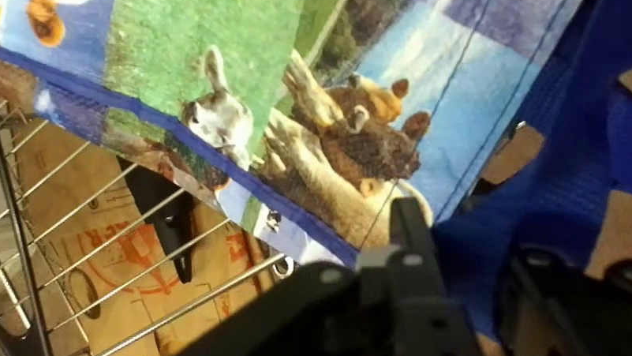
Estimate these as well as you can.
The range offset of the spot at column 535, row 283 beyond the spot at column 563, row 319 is 2.0 cm.
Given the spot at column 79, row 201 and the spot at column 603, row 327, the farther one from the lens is the spot at column 79, row 201.
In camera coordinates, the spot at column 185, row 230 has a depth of 69.8 cm.
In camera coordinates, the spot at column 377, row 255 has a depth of 13.2 cm.
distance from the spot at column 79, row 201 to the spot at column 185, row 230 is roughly 17.4 cm
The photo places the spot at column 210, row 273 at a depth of 70.2 cm.
